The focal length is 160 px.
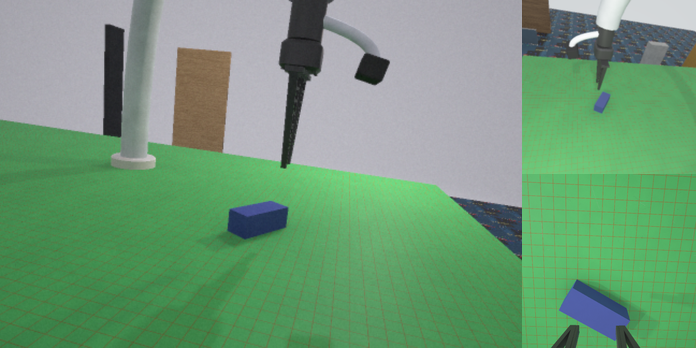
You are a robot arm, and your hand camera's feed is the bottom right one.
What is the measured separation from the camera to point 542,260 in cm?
20.2

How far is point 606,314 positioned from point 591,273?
0.05m

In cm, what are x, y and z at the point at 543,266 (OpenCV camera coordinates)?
(-8.4, 0.7, 20.4)

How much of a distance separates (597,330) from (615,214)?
0.14 meters

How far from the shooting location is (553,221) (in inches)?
7.54

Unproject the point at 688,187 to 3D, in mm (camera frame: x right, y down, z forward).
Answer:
(92, -86, 189)

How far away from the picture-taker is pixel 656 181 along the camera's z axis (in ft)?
0.61

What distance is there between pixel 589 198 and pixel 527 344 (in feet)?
0.72

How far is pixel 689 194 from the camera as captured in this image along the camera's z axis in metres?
0.19

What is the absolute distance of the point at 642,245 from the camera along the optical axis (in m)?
0.20

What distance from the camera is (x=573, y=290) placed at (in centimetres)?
18.1

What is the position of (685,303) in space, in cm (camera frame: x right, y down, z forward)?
(10.4, 5.8, 22.4)

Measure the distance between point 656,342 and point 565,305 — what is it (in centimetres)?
14.7

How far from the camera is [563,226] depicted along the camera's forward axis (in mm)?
193

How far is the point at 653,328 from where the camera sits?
23.1 cm

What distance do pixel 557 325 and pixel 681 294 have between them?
176 mm

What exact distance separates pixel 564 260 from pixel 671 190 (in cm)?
15.4

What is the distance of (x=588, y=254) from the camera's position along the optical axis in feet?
0.66
